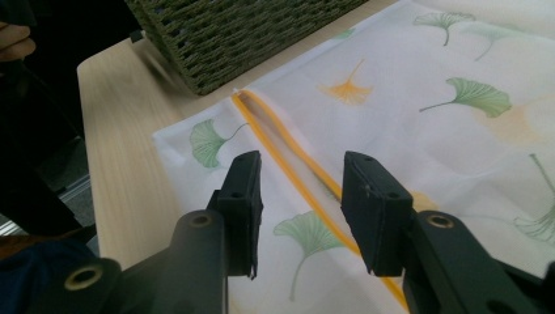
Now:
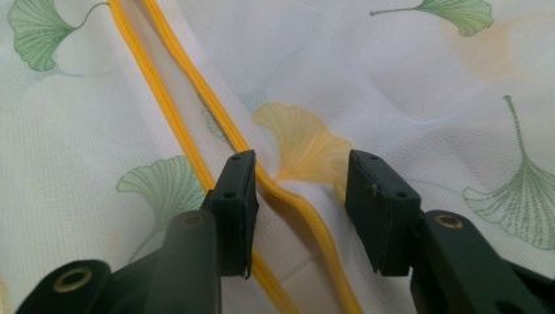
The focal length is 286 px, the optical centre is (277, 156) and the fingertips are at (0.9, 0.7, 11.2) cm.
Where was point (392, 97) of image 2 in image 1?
[445, 162]
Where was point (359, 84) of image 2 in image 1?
[420, 156]
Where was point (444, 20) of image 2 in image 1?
[474, 108]
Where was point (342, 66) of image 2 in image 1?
[406, 146]
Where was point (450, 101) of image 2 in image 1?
[490, 161]
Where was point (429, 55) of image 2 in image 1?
[468, 132]
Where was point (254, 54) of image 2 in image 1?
[346, 144]
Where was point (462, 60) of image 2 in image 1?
[493, 133]
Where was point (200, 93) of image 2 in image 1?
[315, 172]
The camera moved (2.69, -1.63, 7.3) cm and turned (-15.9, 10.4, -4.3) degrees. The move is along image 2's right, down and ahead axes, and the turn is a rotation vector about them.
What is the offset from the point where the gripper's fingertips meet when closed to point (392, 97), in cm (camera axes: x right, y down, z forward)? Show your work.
Match in image 1: (445, 162)
Lens distortion: small
Without the rotation = (445, 162) rotated by (15.9, -10.4, 4.3) degrees = (386, 94)
Disparity in x = 386 - 392 = -6 px, too small to triangulate
Depth by eye ~ 12.6 cm
Right of the camera = (x - centre x) * depth / focal length = (392 - 277) * 12.6 / 286 = 5.1 cm
Down from the camera = (y - centre y) * depth / focal length = (97 - 156) * 12.6 / 286 = -2.6 cm
Offset = (right, down, depth) - fingertips = (5.1, -2.6, 12.6) - (0.9, 0.7, 11.2) = (4.2, -3.3, 1.4) cm
Between the fingers? no
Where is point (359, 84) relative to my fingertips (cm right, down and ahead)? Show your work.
Match in image 1: (420, 156)
Lens distortion: small
Without the rotation = (420, 156) rotated by (15.9, -10.4, 4.3) degrees = (366, 86)
Disparity in x = 366 - 359 = 7 px, too small to triangulate
Depth by eye ~ 12.9 cm
Right of the camera = (x - centre x) * depth / focal length = (359 - 277) * 12.9 / 286 = 3.7 cm
Down from the camera = (y - centre y) * depth / focal length = (84 - 156) * 12.9 / 286 = -3.2 cm
Offset = (right, down, depth) - fingertips = (3.7, -3.2, 12.9) - (0.9, 0.7, 11.2) = (2.8, -3.9, 1.7) cm
Between the fingers? no
